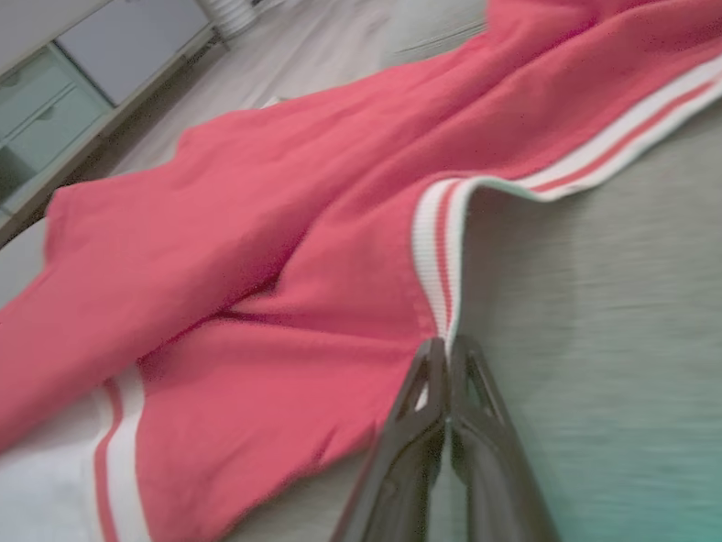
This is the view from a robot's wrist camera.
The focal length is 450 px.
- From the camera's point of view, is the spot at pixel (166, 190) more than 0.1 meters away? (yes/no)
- Yes
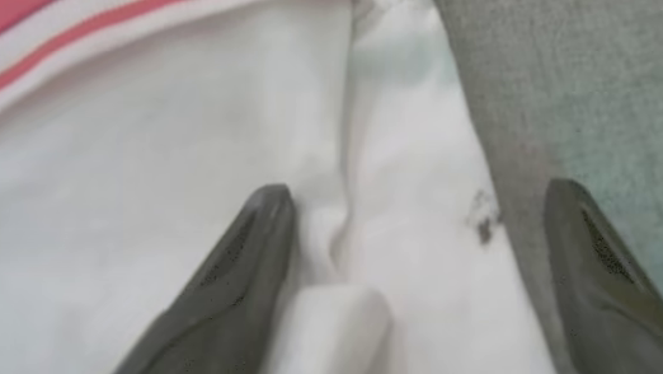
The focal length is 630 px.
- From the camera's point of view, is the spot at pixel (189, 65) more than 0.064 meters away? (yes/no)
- Yes
